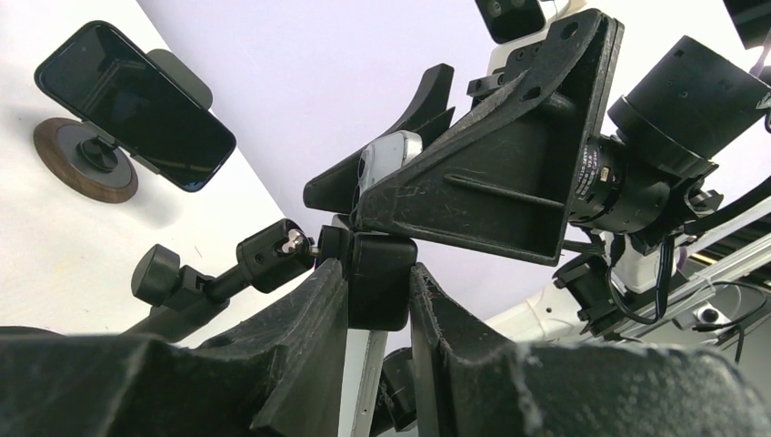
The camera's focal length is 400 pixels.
If this photo were cropped to just its right half, would most of the black phone survive the crop?
A. no B. yes
A
Is the black phone in the direction the gripper goes when it moves left in the camera image?
A. no B. yes
B
